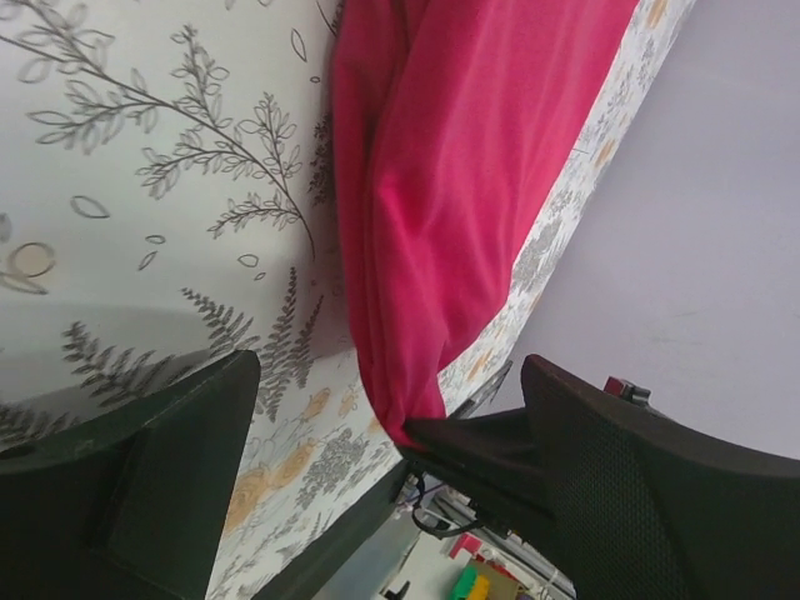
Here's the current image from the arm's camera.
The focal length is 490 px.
Q1. Looking at the image, how far left or right of the fingertips is the magenta cloth located at (465, 96) in centimeters?
A1. right 2.5 cm

Q2. Along the direction of approach, how far does the magenta cloth located at (465, 96) lie ahead of the tips in centimeters?
A2. 6.6 cm

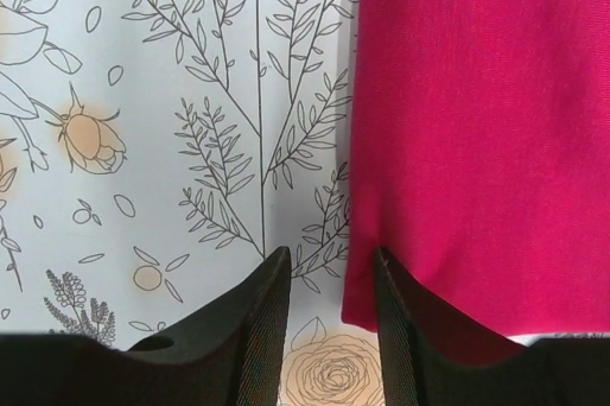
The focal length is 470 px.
Q3. Looking at the image, how far left or right of the fingertips is the magenta cloth located at (533, 137) in centimeters?
A3. right 6.2 cm

Q4. Along the direction of approach, how far does the magenta cloth located at (533, 137) lie ahead of the tips in centimeters?
A4. 2.5 cm

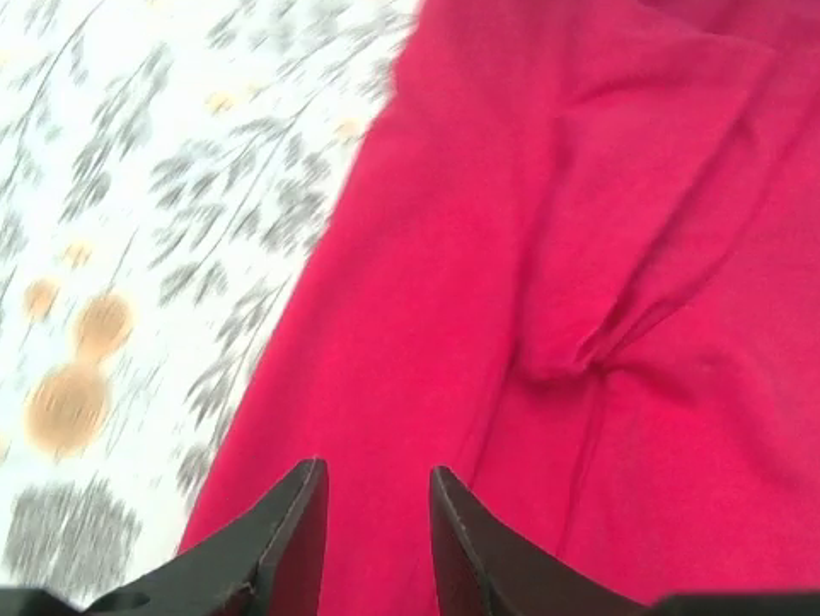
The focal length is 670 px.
Q5. Looking at the image, how far left or right of the fingertips is the cloth located at (560, 297) in centimeters?
A5. right 6.7 cm

Q6. Along the direction of approach, how far does the cloth located at (560, 297) lie ahead of the tips in centimeters?
A6. 10.3 cm

